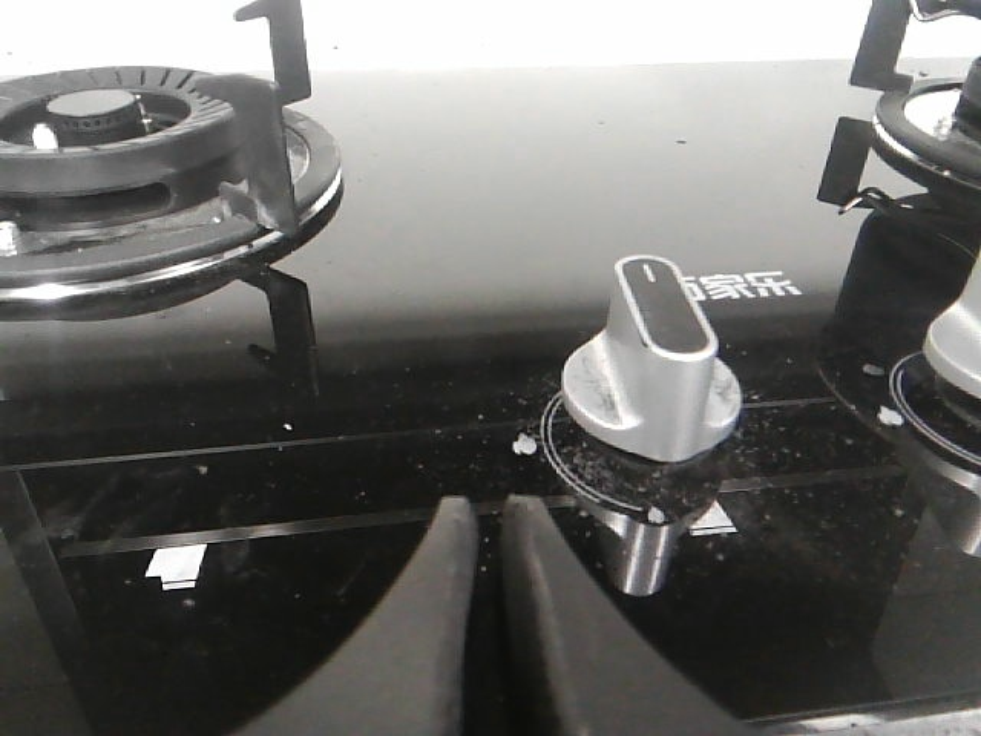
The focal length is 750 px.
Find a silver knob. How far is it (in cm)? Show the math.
Position in the image: (649, 390)
Edge pixels: (622, 448), (696, 304)
Span in the image = √((696 − 622)² + (448 − 304)²) = 162 px
Actual span ≈ 3.6 cm
Distance = focal length × actual span ÷ span in the image = 750 × 3.6 ÷ 162 = 16.7 cm
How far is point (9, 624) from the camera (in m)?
0.142
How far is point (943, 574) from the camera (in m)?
0.155
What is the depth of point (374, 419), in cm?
19.2
